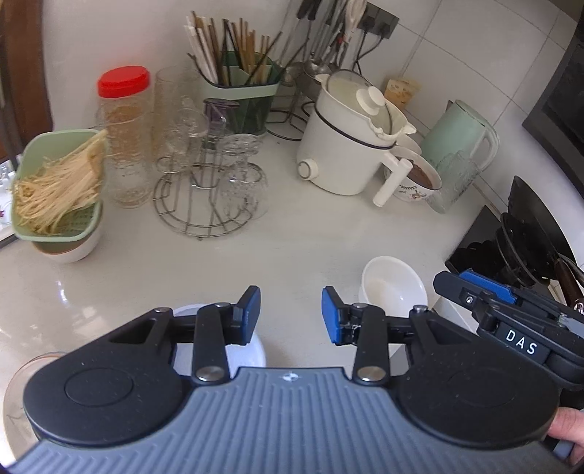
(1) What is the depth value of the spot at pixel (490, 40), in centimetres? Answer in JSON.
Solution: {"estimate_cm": 58}
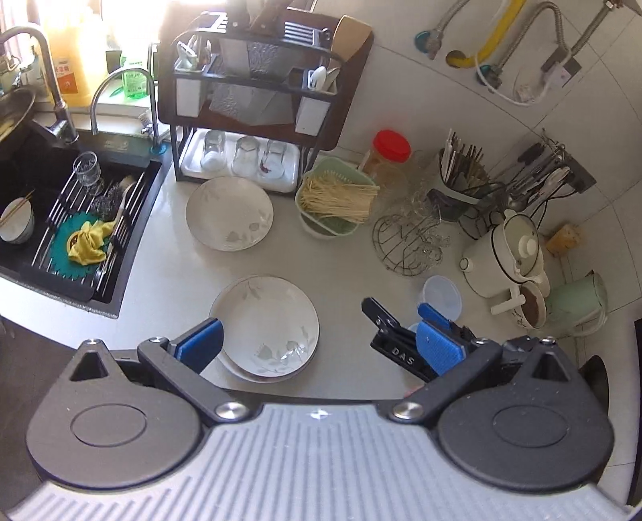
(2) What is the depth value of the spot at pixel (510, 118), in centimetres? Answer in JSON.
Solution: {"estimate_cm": 59}
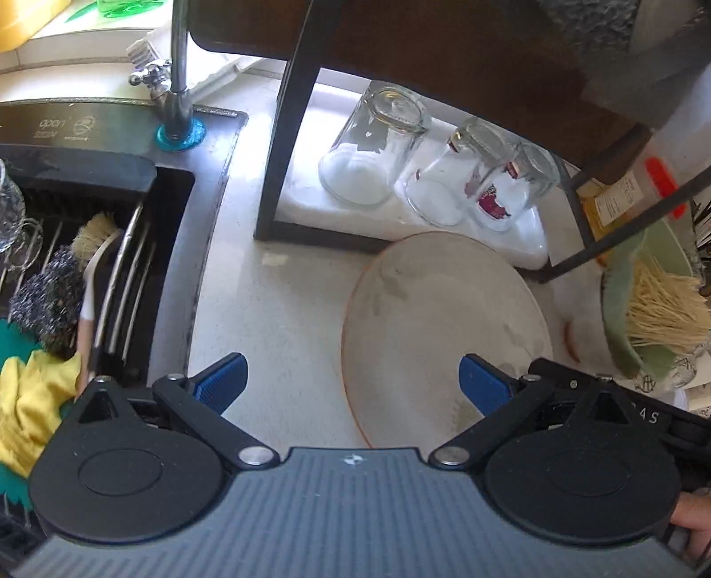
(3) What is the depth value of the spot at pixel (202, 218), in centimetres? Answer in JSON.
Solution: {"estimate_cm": 21}
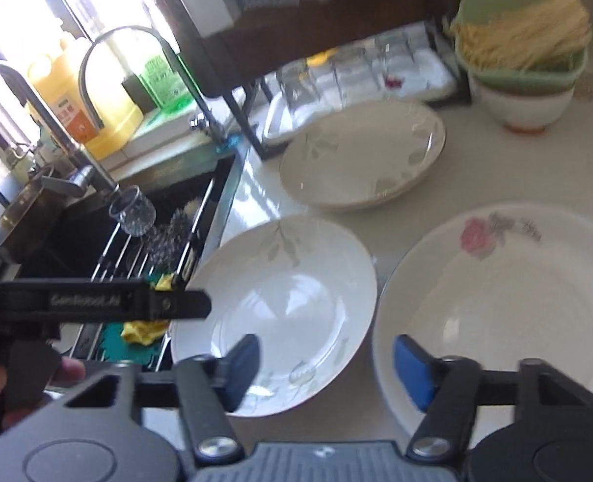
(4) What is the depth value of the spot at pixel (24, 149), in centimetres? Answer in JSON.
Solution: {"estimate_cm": 79}
